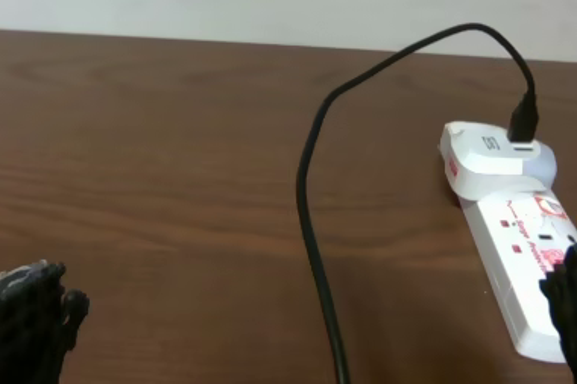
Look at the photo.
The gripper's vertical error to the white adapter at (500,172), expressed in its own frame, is 10.6 cm down.
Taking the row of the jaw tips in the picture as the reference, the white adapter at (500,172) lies above it.
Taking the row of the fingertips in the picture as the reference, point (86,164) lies above it.
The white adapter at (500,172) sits 29.3 cm from the gripper's fingertips.
